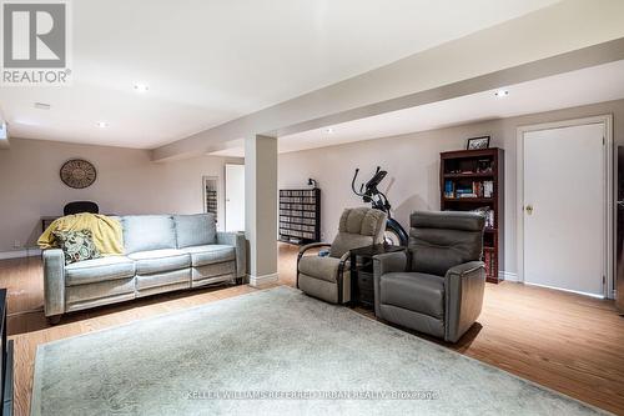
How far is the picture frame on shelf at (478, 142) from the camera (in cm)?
451.2
